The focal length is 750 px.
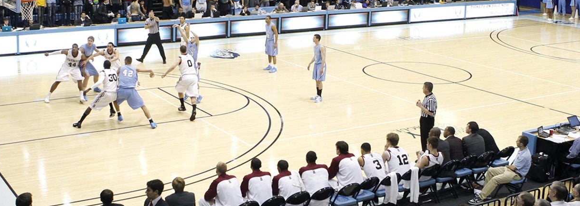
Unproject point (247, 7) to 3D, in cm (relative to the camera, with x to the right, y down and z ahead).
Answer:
(-172, -385, 3008)

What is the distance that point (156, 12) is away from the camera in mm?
30358

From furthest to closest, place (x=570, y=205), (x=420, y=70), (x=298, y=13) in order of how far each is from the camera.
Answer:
1. (x=298, y=13)
2. (x=420, y=70)
3. (x=570, y=205)

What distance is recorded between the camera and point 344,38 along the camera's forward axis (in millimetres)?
28582

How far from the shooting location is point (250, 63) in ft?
77.2

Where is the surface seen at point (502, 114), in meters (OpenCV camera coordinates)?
(4.98, 0.27, 17.49)

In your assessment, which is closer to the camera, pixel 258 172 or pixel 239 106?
pixel 258 172

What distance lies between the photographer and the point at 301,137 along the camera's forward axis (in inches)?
613

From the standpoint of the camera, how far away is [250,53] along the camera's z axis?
25.4 metres

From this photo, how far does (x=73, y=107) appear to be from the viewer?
17.7 meters

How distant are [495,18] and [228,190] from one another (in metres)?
28.2

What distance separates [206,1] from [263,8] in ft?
7.64

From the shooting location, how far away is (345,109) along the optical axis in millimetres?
17903

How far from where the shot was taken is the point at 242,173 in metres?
13.4

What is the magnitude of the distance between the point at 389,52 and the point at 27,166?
14.9 metres

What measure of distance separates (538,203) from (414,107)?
392 inches

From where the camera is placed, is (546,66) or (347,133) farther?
(546,66)

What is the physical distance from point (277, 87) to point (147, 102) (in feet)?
12.0

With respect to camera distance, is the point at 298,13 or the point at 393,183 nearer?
the point at 393,183

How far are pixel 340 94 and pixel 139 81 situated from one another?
5597 millimetres

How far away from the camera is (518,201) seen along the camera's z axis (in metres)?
8.75

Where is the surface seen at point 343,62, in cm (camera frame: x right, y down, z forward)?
(172, -129, 2379)

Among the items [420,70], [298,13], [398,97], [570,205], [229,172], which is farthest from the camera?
[298,13]
